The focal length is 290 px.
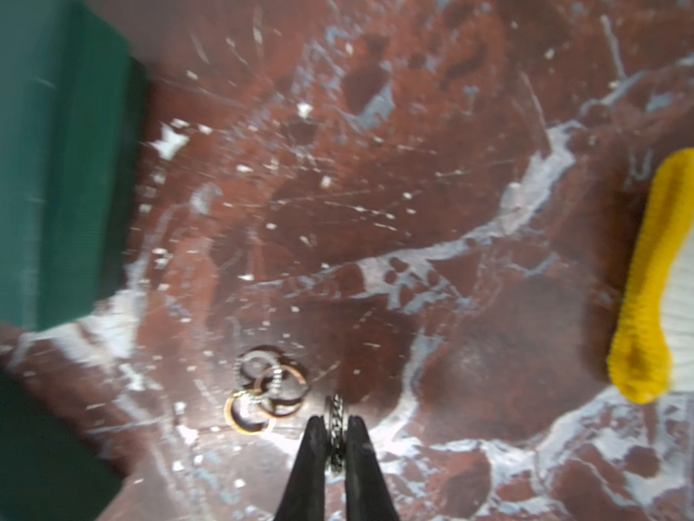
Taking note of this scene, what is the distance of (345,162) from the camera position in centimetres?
10.8

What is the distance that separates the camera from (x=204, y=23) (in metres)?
0.10

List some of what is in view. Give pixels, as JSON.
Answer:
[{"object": "yellow-cuffed white glove", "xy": [692, 279]}]

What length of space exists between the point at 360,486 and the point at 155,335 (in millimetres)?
98

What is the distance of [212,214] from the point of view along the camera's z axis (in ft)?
0.36

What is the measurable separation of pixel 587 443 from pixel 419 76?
0.14 m

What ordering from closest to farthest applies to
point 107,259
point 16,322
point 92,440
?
point 16,322 < point 107,259 < point 92,440

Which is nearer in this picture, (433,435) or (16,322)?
(16,322)

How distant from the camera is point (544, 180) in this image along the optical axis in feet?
0.35

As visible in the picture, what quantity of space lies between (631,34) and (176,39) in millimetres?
156

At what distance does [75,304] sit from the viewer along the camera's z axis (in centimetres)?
9.0

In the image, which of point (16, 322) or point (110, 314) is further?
point (110, 314)

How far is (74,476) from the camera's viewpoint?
113 millimetres

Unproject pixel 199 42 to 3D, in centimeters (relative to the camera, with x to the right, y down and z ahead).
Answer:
(-5.3, -7.3, 10.3)

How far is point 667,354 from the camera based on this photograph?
10.0 cm

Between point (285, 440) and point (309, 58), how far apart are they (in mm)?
138

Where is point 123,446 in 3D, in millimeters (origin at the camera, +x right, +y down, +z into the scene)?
(-98, 76, 123)

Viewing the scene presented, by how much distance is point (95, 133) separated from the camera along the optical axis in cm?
8.3
